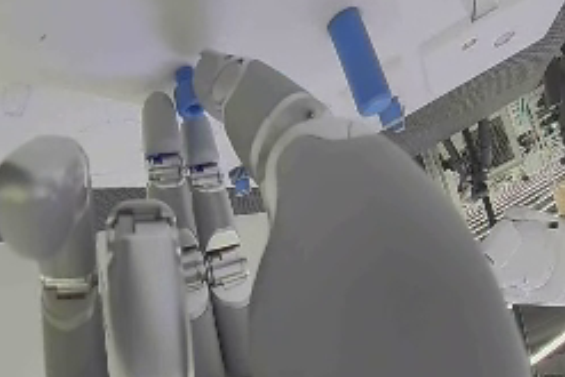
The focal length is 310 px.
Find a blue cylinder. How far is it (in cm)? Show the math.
Pixel: (364, 74)
Opposite edges: (341, 13), (379, 113)
Size in pixels = √((379 − 341)² + (113 − 13)²) = 107 px
Real size ≈ 4.1 cm
Depth = focal length × real size / size in pixels = 310 × 4.1 / 107 = 11.9 cm
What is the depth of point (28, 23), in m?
0.07
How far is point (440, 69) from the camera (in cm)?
24.3
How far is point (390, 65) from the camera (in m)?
0.21
